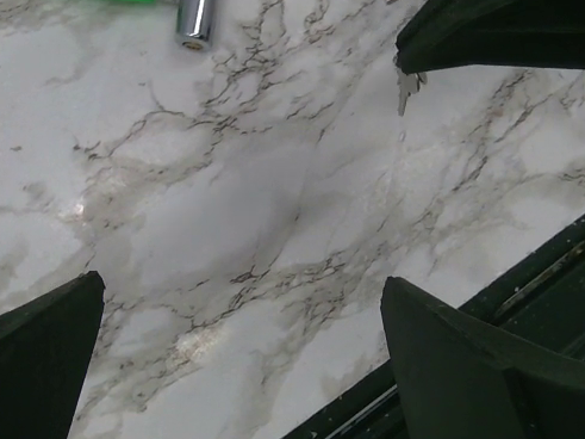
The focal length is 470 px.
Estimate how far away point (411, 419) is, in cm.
12.3
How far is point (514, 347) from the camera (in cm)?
8.9
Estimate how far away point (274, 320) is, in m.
0.291
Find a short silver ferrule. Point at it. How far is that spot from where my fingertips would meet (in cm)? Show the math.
Where the fingertips would meet: pixel (241, 290), depth ≈ 14.9 cm
Short silver ferrule: pixel (195, 19), depth ≈ 24.5 cm
Ahead = object depth − fingertip depth = 24.5 − 14.9 = 9.6 cm
Right of the fingertips ≈ -2.8 cm
Down from the fingertips ≈ -13.0 cm
Straight-line distance = √(ahead² + right² + down²) = √(9.6² + (-2.8)² + (-13.0)²) = 16.4 cm
